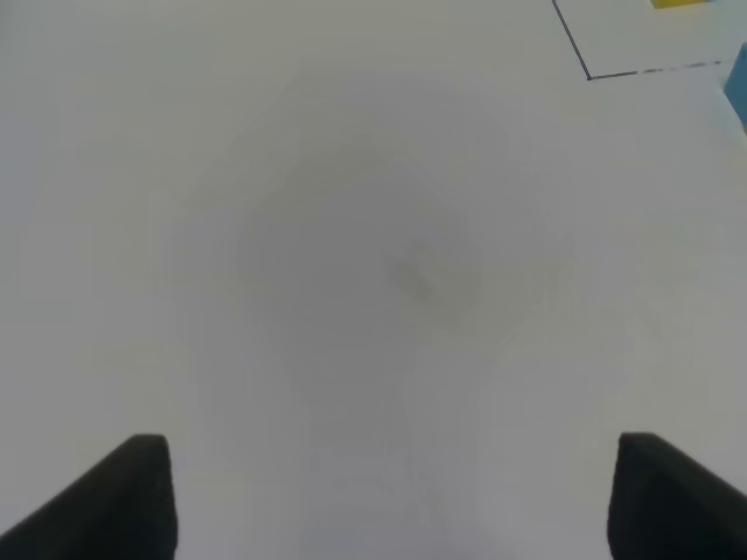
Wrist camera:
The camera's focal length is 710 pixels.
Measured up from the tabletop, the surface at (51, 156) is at 0 mm.
